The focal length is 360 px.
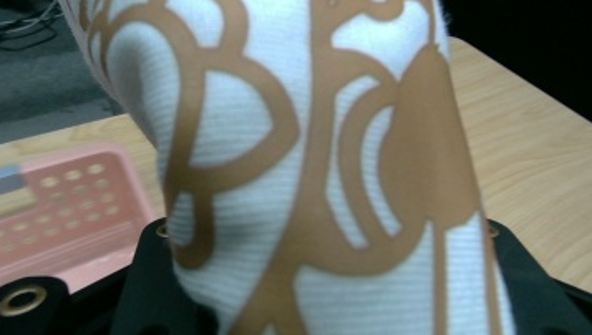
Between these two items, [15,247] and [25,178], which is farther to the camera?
[15,247]

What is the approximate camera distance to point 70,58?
141.3 cm

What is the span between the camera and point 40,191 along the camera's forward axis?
23.2cm

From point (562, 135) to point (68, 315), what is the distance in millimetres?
563

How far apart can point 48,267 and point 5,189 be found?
0.074 meters

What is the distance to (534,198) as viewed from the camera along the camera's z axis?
391 millimetres

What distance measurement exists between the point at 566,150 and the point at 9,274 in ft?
1.925

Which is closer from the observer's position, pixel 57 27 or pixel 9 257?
pixel 9 257

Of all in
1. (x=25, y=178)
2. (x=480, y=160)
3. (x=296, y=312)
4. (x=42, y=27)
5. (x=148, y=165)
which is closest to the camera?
(x=296, y=312)

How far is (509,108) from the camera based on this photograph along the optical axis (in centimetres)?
49.7

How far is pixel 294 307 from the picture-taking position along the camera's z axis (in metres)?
0.051

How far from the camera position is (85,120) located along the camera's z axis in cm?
119.5

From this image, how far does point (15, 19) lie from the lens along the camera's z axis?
154.5 centimetres

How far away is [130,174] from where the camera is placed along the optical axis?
0.230 m

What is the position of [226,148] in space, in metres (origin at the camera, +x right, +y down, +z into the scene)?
(-0.010, -0.003, 0.052)

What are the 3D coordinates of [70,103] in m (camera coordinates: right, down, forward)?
(-0.813, -0.230, 1.240)

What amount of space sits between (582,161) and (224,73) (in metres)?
0.525
